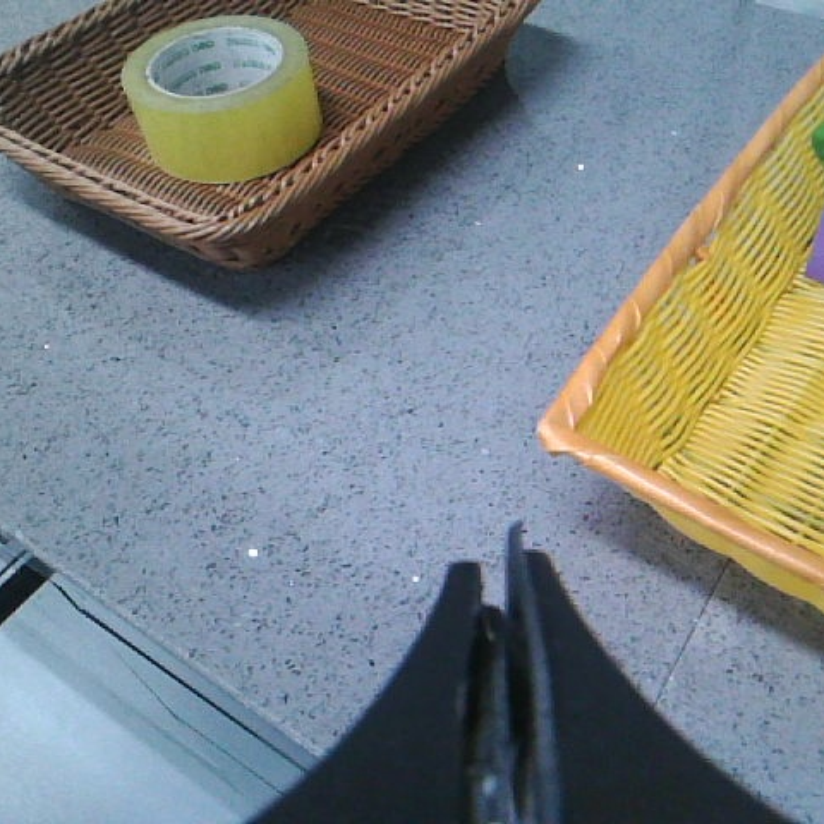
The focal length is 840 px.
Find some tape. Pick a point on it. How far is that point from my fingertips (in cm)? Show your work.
Where the fingertips would meet: at (507, 624), depth ≈ 11.7 cm
Tape: at (253, 121), depth ≈ 48.9 cm
Forward = object depth - fingertip depth = 48.9 - 11.7 = 37.2 cm
Right of the fingertips ≈ -13.7 cm
Down from the fingertips ≈ -18.8 cm
Total distance = √(forward² + right² + down²) = √(37.2² + (-13.7)² + (-18.8)²) = 43.9 cm
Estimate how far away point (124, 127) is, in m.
0.57
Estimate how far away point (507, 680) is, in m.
0.10
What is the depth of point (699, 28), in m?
0.65
